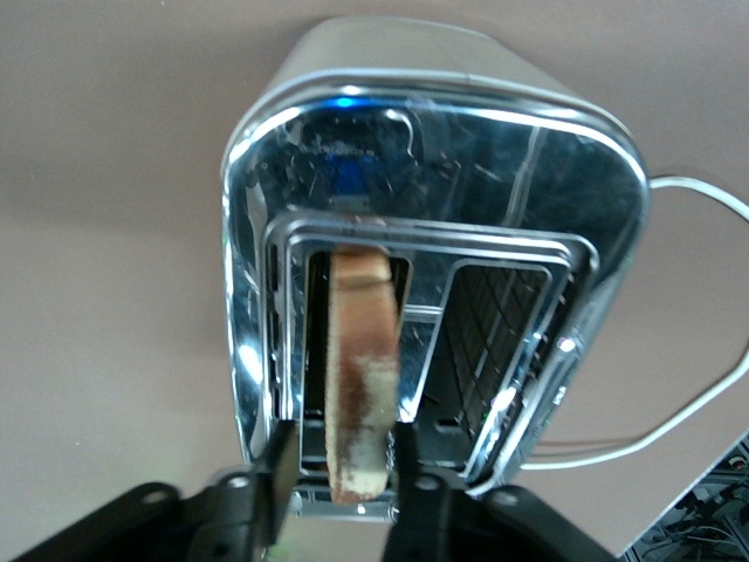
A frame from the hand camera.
For the jaws to point directly at the bread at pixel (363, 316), the camera frame direction is up.
The estimated depth of the bread from the camera is 14.9 centimetres.
The TCP must translate sideways to align with the bread, by 0.6 centimetres to the right.
